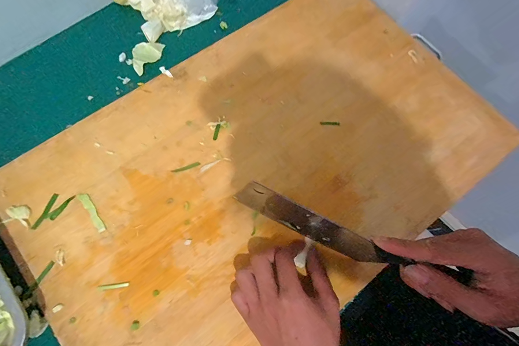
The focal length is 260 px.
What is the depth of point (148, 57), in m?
0.408
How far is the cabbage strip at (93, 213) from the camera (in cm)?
32.9
